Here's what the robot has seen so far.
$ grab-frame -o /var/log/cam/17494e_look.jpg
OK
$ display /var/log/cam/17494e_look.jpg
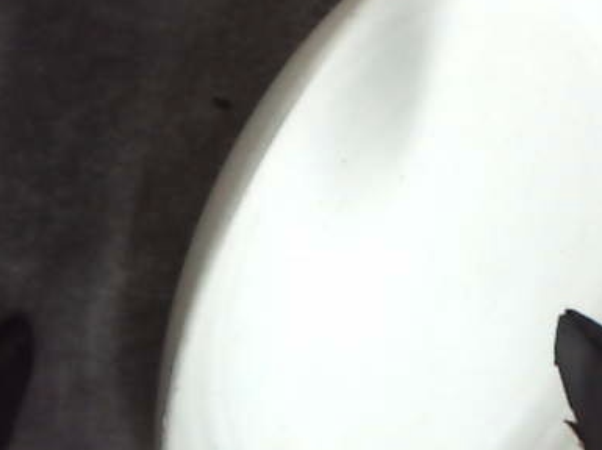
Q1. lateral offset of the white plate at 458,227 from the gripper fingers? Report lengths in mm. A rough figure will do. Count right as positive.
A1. 41

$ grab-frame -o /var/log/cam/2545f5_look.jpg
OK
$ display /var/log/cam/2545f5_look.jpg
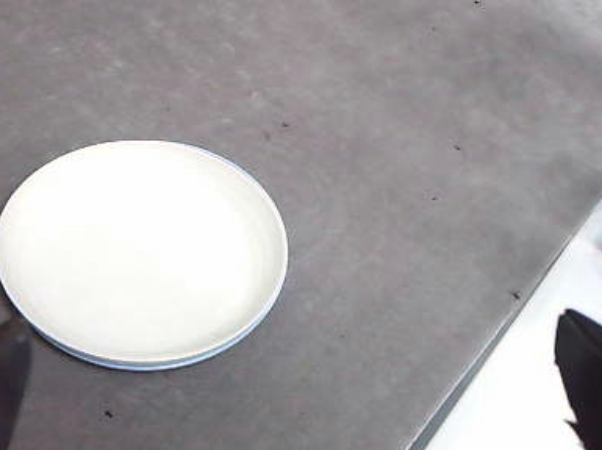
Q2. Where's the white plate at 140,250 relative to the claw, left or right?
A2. left

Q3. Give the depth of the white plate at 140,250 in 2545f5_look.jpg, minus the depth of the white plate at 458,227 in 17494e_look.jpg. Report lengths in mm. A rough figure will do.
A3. 350

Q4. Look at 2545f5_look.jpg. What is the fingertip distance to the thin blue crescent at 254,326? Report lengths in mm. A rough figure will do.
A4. 393

